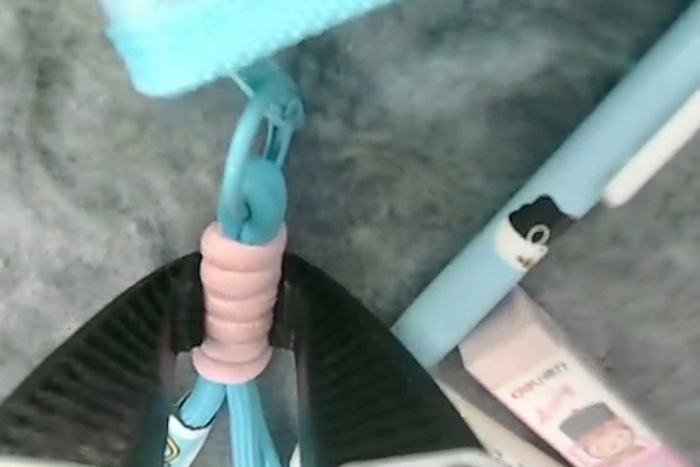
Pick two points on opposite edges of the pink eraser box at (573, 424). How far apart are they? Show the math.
Physical span ≈ 1.7 cm
Endpoints: (552, 446), (611, 387)
Apparent span = √((611 − 552)² + (446 − 387)²) = 83 px
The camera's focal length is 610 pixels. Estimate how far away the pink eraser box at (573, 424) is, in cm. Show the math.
Distance = focal length × physical span / apparent span = 610 × 1.7 / 83 = 12.5 cm
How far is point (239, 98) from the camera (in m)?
0.105
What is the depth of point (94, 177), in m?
0.112
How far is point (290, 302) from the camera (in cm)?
11.2
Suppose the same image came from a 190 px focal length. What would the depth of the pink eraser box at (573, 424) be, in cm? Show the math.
Distance = focal length × physical span / apparent span = 190 × 1.7 / 83 = 3.9 cm
